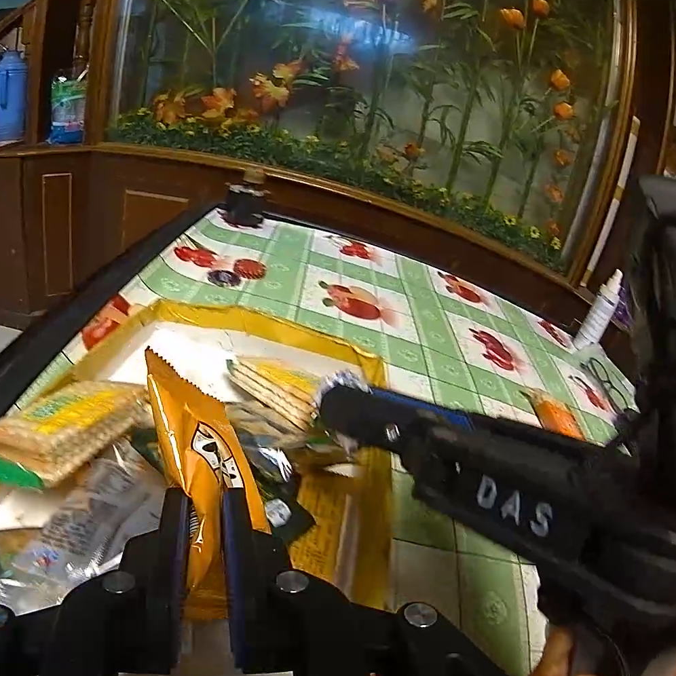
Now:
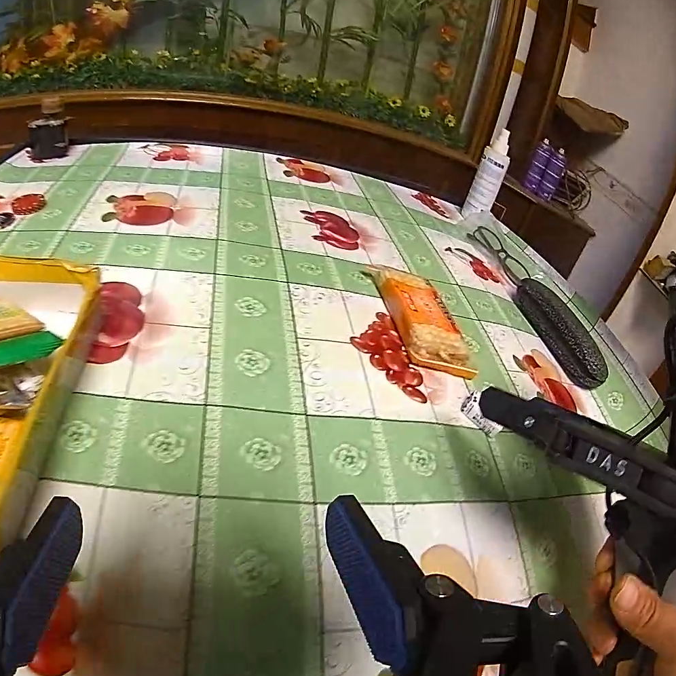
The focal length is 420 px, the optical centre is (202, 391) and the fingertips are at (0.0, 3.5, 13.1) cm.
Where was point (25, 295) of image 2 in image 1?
[302, 363]
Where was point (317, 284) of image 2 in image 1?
[496, 398]
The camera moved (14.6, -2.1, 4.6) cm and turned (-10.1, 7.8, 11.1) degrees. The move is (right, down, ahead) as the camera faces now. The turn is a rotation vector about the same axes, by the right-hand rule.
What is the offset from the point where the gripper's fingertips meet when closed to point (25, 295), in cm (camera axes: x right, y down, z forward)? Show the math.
Match in image 1: (302, 363)
Lens distortion: too large to triangulate
Estimated depth ≈ 27.0 cm
Right of the camera ≈ -12.4 cm
Down from the camera ≈ -6.7 cm
Offset = (right, down, depth) - fingertips = (-12.4, -6.7, 27.0) - (0.0, 3.5, 13.1) = (-12.4, -10.2, 13.9) cm
Between the fingers? no
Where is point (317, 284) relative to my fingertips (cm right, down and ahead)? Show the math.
Match in image 1: (496, 398)
Lens distortion: too large to triangulate
Estimated depth ≈ 34.0 cm
Right of the camera ≈ 9.8 cm
Down from the camera ≈ -9.2 cm
Offset = (right, down, depth) - fingertips = (9.8, -9.2, 34.0) - (0.0, 3.5, 13.1) = (9.8, -12.7, 20.9) cm
Between the fingers? no
